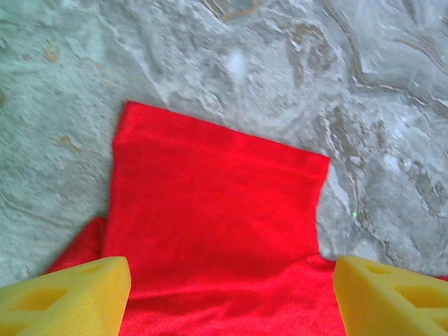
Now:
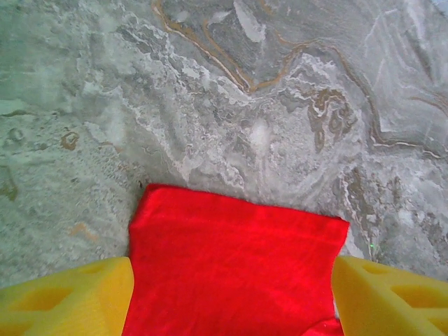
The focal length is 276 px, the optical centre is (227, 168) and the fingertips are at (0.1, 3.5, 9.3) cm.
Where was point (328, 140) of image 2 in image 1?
[308, 76]
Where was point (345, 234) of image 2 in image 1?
[326, 168]
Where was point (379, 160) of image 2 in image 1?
[362, 101]
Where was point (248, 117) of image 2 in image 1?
[225, 46]
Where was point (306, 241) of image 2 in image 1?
[288, 174]
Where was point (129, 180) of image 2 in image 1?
[110, 97]
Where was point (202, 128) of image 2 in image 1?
[179, 52]
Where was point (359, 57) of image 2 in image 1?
out of view
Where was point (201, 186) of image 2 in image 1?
[181, 110]
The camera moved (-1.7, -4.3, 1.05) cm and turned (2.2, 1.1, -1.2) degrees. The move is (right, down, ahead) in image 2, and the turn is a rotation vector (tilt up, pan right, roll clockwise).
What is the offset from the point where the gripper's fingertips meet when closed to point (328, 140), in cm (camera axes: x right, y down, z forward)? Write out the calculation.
Same point in image 1: (308, 76)
Lens distortion: small
Without the rotation = (308, 76) rotated by (-2.2, -1.1, 1.2) degrees = (303, 90)
Shift in y = 90 − 140 = -50 px
Pixels from centre = 90 − 168 = -78 px
Depth = (focal length × move down − pixels from centre × move ahead) ÷ shift = (276 × (-4.3) − (-78) × 1.05) ÷ (-50) = (-1186.8 − (-81.9)) ÷ (-50) = -1104.9 ÷ (-50) = 22.1 cm
Right of the camera = (x − centre x) × depth ÷ focal length = (328 − 227) × 22.1 ÷ 276 = 8.1 cm
Down from the camera = (y − centre y) × depth ÷ focal length = (140 − 168) × 22.1 ÷ 276 = -2.2 cm
From the fingertips = (right, down, depth) − fingertips = (8.1, -2.2, 22.1) − (0.1, 3.5, 9.3) = (8.0, -5.7, 12.8) cm
Between the fingers? no
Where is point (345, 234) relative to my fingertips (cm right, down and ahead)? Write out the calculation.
Same point in image 1: (326, 168)
Lens distortion: small
Without the rotation = (326, 168) rotated by (-2.2, -1.1, 1.2) degrees = (320, 181)
Shift in y = 181 − 234 = -53 px
Pixels from centre = 181 − 168 = 13 px
Depth = (focal length × move down − pixels from centre × move ahead) ÷ shift = (276 × (-4.3) − 13 × 1.05) ÷ (-53) = (-1186.8 − 13.65) ÷ (-53) = -1200.45 ÷ (-53) = 22.7 cm
Right of the camera = (x − centre x) × depth ÷ focal length = (345 − 227) × 22.7 ÷ 276 = 9.7 cm
Down from the camera = (y − centre y) × depth ÷ focal length = (234 − 168) × 22.7 ÷ 276 = 5.4 cm
From the fingertips = (right, down, depth) − fingertips = (9.7, 5.4, 22.7) − (0.1, 3.5, 9.3) = (9.6, 1.9, 13.4) cm
Between the fingers? no
